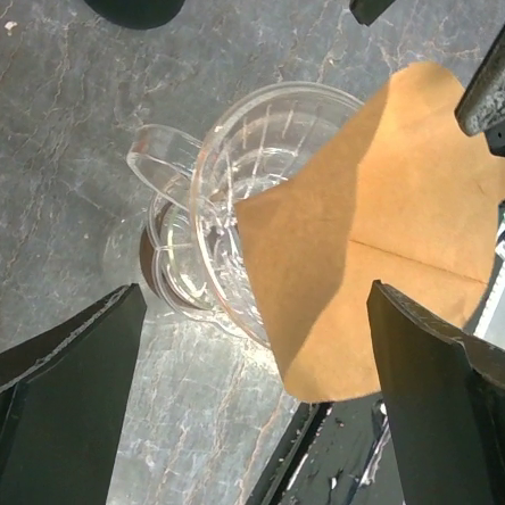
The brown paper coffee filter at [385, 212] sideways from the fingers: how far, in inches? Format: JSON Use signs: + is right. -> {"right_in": 1.9}
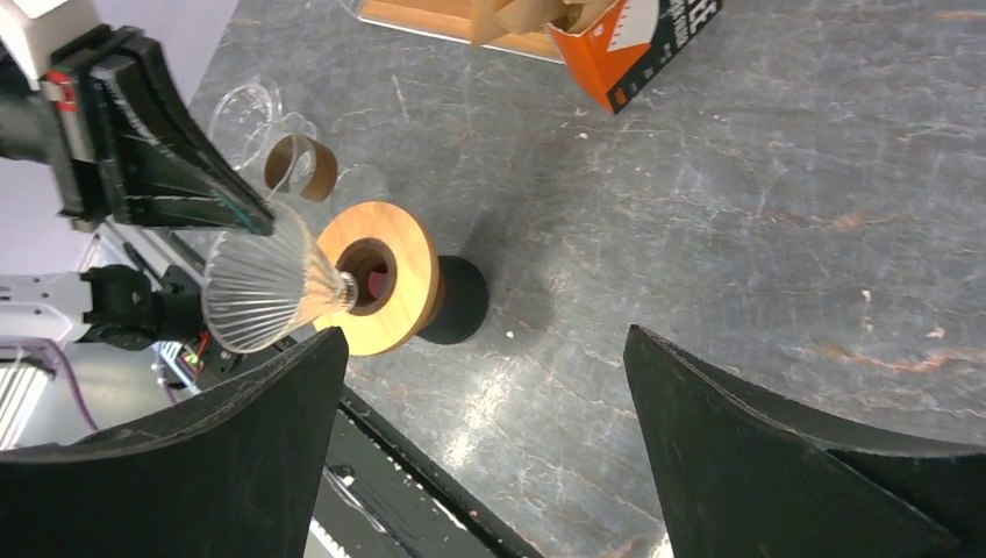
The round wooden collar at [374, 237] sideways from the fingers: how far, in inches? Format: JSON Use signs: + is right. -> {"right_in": -3.4}
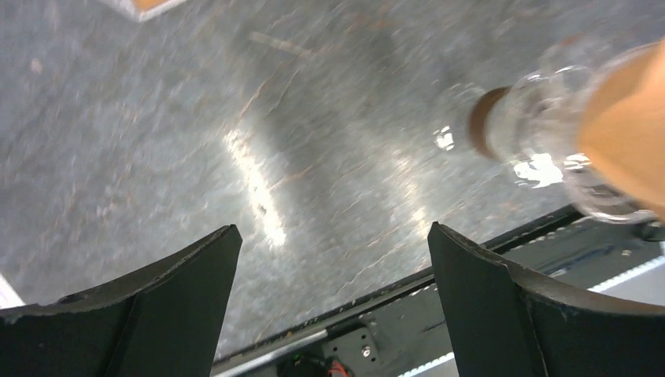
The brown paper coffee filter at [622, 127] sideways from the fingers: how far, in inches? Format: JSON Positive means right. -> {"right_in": 5.7}
